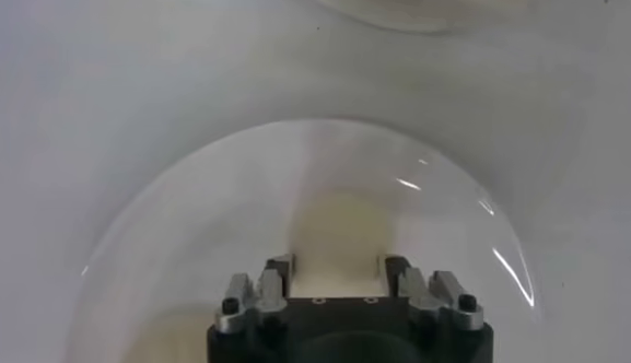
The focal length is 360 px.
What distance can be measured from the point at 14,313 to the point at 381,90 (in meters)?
0.282

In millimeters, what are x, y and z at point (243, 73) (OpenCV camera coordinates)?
(-49, -73, 243)

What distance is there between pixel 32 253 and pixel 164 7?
18.1 centimetres

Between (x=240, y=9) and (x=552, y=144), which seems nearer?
(x=240, y=9)

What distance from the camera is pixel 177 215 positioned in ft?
0.738

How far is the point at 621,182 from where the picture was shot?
281mm

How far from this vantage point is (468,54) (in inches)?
10.32

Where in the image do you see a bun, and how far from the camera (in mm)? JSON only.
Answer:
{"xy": [339, 229], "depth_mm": 246}

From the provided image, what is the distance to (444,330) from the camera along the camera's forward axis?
0.145 meters

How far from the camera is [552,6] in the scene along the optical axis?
0.270m

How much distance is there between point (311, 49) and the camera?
24.8 cm

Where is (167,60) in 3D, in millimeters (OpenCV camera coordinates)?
(-97, -80, 238)

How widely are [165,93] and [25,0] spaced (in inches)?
4.01

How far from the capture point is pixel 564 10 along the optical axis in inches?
10.67

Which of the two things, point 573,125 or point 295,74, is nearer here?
point 295,74

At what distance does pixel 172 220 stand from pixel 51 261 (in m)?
0.086

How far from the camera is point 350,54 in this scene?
25.2 centimetres
